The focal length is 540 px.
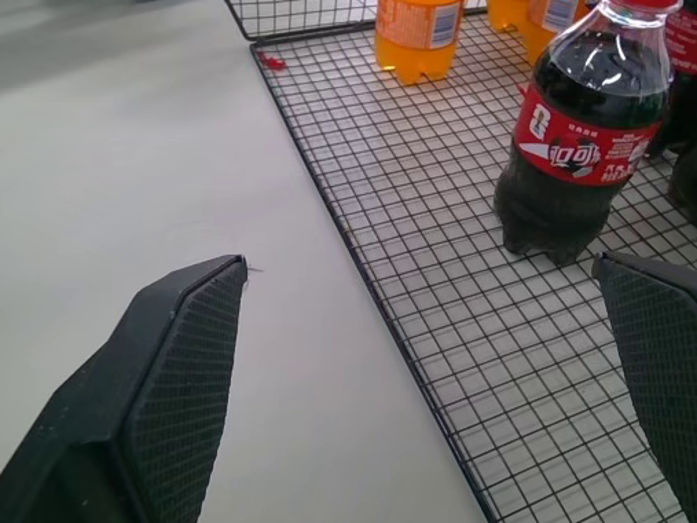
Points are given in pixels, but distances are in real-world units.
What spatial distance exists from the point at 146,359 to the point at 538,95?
8.86 inches

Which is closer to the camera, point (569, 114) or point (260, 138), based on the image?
point (569, 114)

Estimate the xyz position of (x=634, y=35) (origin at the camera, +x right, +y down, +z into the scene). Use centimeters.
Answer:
(11.7, -9.3, 21.1)

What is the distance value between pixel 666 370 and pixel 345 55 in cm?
39.7

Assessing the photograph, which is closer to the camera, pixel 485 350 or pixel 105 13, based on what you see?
pixel 485 350

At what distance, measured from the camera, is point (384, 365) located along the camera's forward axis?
0.251 m

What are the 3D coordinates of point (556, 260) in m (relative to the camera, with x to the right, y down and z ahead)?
(0.114, 0.000, 0.290)

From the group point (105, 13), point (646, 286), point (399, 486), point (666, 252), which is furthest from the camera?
point (105, 13)

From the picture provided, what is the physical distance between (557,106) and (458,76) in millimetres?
193

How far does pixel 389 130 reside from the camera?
365mm

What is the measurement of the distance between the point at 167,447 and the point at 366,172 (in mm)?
282

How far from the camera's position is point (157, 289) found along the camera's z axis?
8.2 cm

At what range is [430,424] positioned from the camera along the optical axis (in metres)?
0.233

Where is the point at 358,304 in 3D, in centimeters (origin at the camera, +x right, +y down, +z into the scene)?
(0.5, 2.1, 27.2)

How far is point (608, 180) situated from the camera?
0.834 ft

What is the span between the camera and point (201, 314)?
0.081 metres

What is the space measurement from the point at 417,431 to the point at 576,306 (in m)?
0.110

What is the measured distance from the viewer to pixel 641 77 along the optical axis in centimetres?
21.8

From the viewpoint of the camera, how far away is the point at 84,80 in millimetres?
388

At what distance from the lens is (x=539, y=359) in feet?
0.833

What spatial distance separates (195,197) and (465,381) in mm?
184

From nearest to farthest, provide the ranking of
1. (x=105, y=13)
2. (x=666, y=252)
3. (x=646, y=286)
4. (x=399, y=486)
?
(x=646, y=286) → (x=399, y=486) → (x=666, y=252) → (x=105, y=13)

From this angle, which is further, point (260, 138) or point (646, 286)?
point (260, 138)
